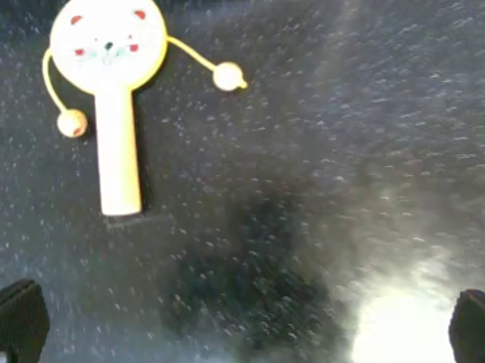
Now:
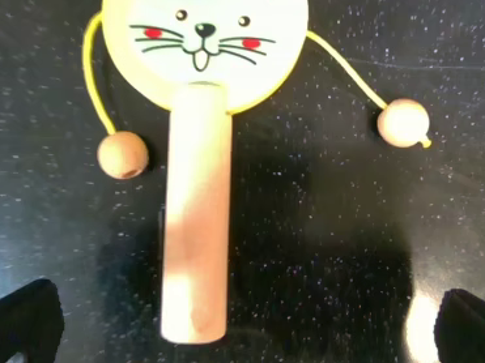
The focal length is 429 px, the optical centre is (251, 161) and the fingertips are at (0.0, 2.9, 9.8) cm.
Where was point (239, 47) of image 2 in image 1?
[128, 51]
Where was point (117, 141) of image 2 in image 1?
[67, 114]
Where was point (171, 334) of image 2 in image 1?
[107, 209]
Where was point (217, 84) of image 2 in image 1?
[119, 73]
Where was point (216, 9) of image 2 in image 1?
[112, 33]
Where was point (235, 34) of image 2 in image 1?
[125, 44]
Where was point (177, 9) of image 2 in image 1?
[92, 38]
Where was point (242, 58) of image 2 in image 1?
[130, 56]
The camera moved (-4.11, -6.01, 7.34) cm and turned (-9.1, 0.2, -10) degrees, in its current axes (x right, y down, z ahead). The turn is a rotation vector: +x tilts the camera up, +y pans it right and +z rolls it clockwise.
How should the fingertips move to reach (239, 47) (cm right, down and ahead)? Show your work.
Same point in image 1: (128, 51)
Lens distortion: small
Without the rotation = (128, 51) rotated by (9.1, -0.2, 10) degrees = (147, -47)
Parallax in y = -47 - 47 = -94 px
Pixels from centre = -47 - 161 = -208 px
Depth = (focal length · move down - pixels from centre · move ahead) / parallax = (429 · (-6.01) - (-208) · 7.34) / (-94) = (-2578.29 - (-1526.72)) / (-94) = -1051.57 / (-94) = 11.2 cm
Right of the camera = (x - centre x) · depth / focal length = (239 - 251) · 11.2 / 429 = -0.3 cm
Down from the camera = (y - centre y) · depth / focal length = (47 - 161) · 11.2 / 429 = -3.0 cm
From the fingertips = (right, down, depth) - fingertips = (-0.3, -3.0, 11.2) - (0.0, 2.9, 9.8) = (-0.3, -5.9, 1.4) cm
Between the fingers? no
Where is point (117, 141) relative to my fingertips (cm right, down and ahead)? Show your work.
Same point in image 1: (67, 114)
Lens distortion: small
Without the rotation = (67, 114) rotated by (9.1, -0.2, 10) degrees = (76, 10)
Parallax in y = 10 - 141 = -131 px
Pixels from centre = 10 - 161 = -151 px
Depth = (focal length · move down - pixels from centre · move ahead) / parallax = (429 · (-6.01) - (-151) · 7.34) / (-131) = (-2578.29 - (-1108.34)) / (-131) = -1469.95 / (-131) = 11.2 cm
Right of the camera = (x - centre x) · depth / focal length = (117 - 251) · 11.2 / 429 = -3.5 cm
Down from the camera = (y - centre y) · depth / focal length = (141 - 161) · 11.2 / 429 = -0.5 cm
From the fingertips = (right, down, depth) - fingertips = (-3.5, -0.5, 11.2) - (0.0, 2.9, 9.8) = (-3.5, -3.4, 1.4) cm
Between the fingers? no
